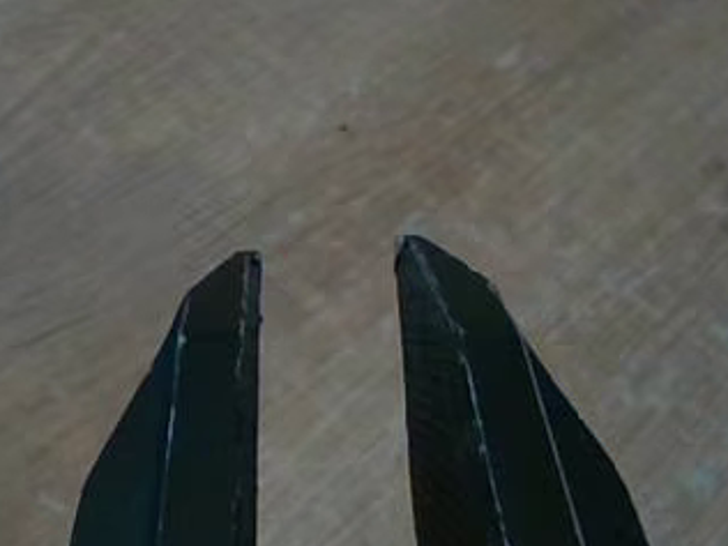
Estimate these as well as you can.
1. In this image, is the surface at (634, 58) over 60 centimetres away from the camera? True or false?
False.
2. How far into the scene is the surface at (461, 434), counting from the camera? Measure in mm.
Roughly 83 millimetres.
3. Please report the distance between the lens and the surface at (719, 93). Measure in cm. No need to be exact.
The depth is 23 centimetres.
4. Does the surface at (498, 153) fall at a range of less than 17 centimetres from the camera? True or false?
False.
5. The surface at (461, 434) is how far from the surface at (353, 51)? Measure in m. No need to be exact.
Roughly 0.17 metres.
